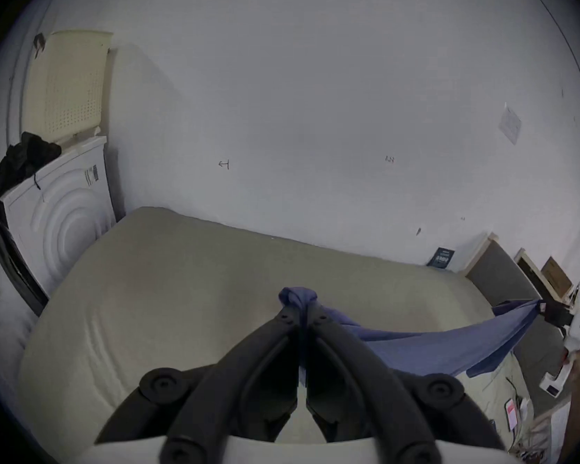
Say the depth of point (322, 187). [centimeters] ~78.0 cm
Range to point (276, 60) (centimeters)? ~51.2 cm
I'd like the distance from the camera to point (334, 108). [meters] ~0.603 m
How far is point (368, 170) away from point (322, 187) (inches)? ~8.1 in
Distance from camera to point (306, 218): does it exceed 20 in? yep
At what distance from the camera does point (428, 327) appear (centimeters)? ~60.2 cm
